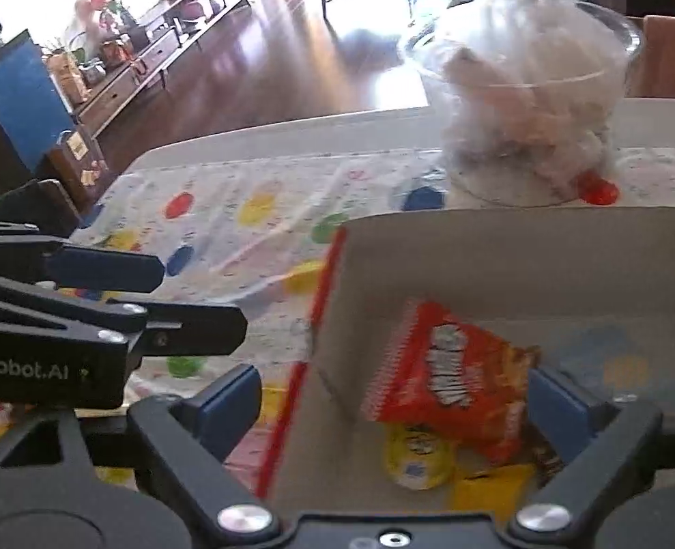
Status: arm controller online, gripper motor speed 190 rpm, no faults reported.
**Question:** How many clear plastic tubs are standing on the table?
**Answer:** There is one clear plastic tub on the table.

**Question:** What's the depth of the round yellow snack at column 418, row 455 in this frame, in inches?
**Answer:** 12.6 in.

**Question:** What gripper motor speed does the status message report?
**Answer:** 190 rpm

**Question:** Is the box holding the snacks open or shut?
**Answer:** The box is open.

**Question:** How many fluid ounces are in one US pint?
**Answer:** 16 fluid ounces

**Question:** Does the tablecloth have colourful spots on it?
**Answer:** Yes, the tablecloth has colourful spots.

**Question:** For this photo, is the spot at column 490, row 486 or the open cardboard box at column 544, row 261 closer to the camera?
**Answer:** The spot at column 490, row 486.

